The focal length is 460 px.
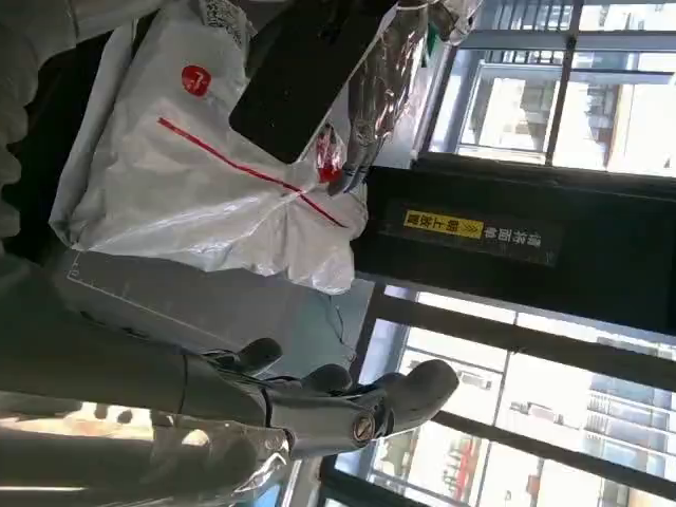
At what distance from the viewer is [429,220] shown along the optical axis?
0.56 meters

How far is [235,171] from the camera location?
32.7 cm

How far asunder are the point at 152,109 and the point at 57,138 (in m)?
0.07

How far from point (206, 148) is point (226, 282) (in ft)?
0.56

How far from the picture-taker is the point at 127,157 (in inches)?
10.65

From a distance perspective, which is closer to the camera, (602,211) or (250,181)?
(250,181)

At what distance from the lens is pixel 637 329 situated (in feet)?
1.51

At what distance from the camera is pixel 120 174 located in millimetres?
270

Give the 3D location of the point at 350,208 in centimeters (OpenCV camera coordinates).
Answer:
(1.3, -4.8, 49.5)

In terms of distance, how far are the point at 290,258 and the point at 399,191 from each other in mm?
205

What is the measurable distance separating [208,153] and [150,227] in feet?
0.21

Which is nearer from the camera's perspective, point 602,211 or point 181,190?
point 181,190

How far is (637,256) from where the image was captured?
1.565 ft

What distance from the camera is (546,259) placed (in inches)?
19.77

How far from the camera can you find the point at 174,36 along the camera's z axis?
282 mm

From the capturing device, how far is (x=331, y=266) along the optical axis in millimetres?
478

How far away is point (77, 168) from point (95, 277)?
0.248 ft

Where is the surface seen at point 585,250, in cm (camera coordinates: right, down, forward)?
(26.7, -0.3, 49.3)

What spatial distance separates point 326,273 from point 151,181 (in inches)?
9.08

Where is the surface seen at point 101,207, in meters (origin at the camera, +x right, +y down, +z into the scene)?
(-0.138, -0.027, 0.265)
